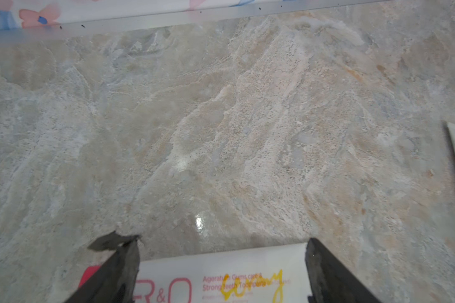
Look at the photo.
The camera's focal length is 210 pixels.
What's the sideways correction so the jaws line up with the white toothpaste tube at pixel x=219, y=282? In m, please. left: 0.004 m
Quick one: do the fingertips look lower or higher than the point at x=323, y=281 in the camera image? higher
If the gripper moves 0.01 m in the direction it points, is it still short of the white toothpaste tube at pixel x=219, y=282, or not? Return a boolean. true
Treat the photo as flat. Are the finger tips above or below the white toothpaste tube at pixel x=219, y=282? above
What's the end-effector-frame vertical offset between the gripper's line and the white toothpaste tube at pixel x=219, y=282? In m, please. down: 0.070 m
